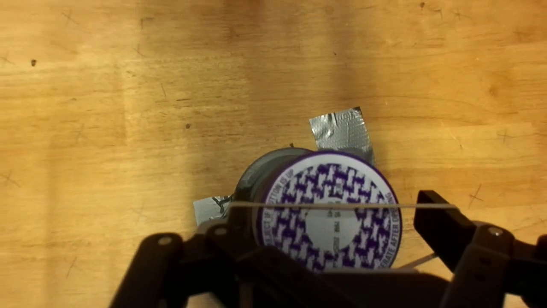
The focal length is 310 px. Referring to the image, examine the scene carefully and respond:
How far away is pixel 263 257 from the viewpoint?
0.09 metres

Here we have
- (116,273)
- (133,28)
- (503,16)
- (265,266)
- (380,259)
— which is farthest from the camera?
(503,16)

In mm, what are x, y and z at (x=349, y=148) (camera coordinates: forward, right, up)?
(282, 67, 7)

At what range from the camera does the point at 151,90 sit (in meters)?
0.27

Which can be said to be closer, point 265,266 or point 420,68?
point 265,266

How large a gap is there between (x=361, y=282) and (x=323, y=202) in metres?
0.05

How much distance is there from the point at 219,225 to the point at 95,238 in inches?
7.79

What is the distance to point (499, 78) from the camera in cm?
30.0

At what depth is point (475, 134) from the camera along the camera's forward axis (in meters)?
0.29

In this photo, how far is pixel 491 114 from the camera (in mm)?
296

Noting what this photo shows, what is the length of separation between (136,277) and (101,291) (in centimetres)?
21.3

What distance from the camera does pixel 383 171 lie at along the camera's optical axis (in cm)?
28.3

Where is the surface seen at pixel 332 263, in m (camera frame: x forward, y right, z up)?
(0.135, 0.025, -0.046)

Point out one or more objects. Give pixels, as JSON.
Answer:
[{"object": "tan rubber band", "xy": [324, 206]}]

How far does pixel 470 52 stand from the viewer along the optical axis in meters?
0.30

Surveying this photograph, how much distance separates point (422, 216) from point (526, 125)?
0.23 meters

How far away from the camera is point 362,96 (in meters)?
0.29

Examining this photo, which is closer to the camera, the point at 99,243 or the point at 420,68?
the point at 99,243
